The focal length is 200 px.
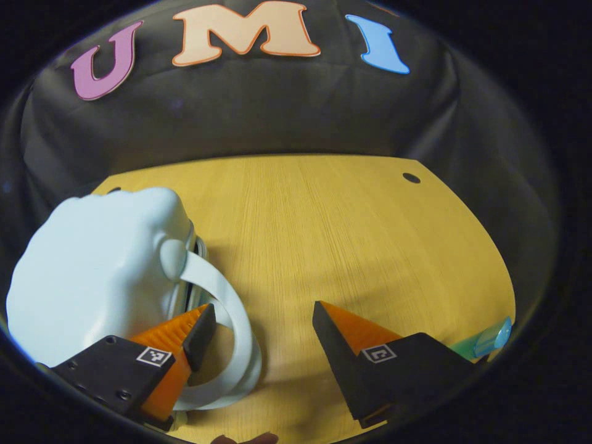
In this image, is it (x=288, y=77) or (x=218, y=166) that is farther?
(x=218, y=166)

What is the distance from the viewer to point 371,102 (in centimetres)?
42.5

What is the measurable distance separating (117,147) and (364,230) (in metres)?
0.699

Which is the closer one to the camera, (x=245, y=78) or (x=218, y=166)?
(x=245, y=78)

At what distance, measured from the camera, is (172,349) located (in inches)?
2.52

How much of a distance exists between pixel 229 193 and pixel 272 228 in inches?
5.61

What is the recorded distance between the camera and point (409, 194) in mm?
417

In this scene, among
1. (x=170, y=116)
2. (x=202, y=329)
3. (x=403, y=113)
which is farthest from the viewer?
(x=403, y=113)

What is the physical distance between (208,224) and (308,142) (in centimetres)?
37.4

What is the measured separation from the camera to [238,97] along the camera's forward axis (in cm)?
37.3

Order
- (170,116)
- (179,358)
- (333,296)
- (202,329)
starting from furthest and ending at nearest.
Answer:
(170,116) > (333,296) > (202,329) > (179,358)

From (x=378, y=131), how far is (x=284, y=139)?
292 millimetres

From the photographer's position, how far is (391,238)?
313mm

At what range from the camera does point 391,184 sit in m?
0.442

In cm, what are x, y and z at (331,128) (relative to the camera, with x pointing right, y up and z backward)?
(10.9, 29.0, -48.6)

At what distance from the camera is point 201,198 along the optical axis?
0.370 m

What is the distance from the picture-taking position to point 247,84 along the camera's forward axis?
0.348m

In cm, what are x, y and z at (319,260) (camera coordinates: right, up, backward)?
(3.5, -6.2, -27.5)

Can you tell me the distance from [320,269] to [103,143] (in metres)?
0.705

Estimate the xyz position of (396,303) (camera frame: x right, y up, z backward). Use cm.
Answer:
(14.4, -12.3, -22.7)

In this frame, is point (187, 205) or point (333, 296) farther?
point (187, 205)

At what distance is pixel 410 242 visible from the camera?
1.010ft

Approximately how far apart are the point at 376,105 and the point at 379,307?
55.2 centimetres
